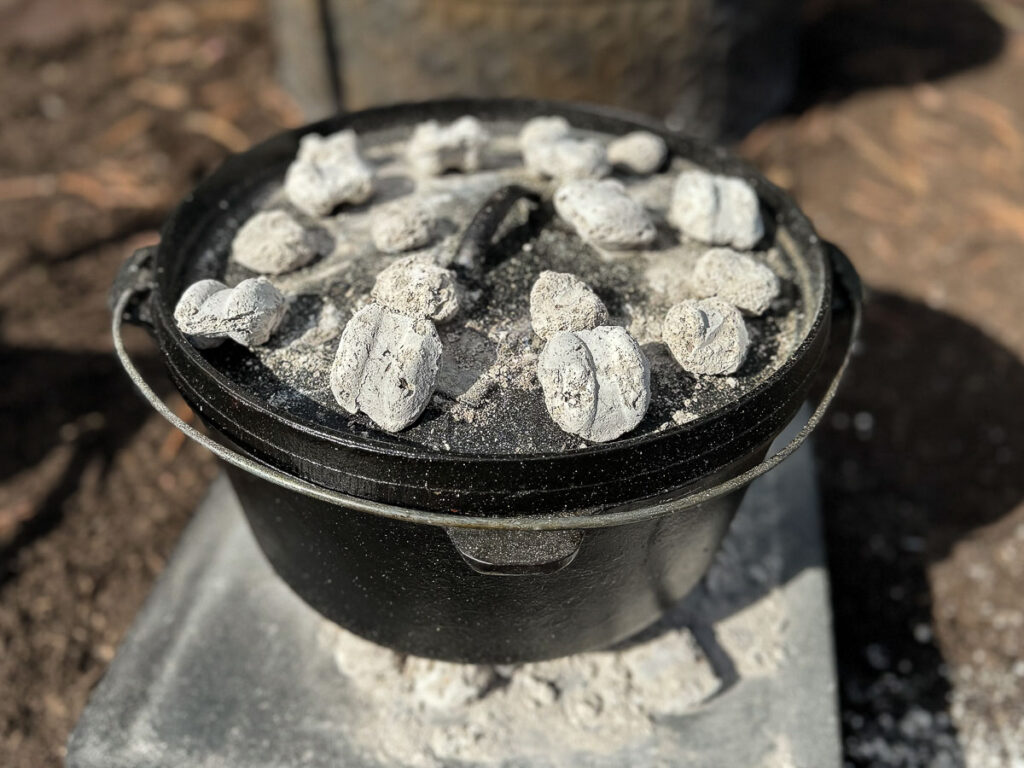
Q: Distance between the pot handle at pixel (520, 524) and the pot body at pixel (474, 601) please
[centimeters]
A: 8.6 centimetres
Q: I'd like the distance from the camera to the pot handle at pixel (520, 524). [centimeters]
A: 56.1 centimetres
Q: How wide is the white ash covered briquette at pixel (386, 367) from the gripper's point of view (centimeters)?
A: 4.8 centimetres
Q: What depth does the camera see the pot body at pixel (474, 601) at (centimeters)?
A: 63.3 centimetres
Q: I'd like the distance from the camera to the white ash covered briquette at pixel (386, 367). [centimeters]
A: 57.1 centimetres
